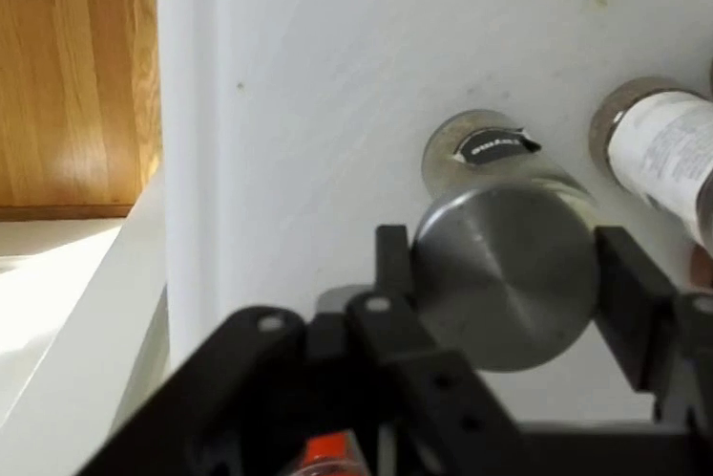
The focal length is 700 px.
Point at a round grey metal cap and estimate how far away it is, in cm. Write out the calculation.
Pixel: (505, 256)
Opposite edges: (498, 181), (515, 370)
Apparent size = √((515 − 498)² + (370 − 181)²) = 190 px
Real size ≈ 4.3 cm
Depth = focal length × real size / apparent size = 700 × 4.3 / 190 = 15.8 cm
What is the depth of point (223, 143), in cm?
26.6
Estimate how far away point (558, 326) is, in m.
0.156
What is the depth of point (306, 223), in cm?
28.2
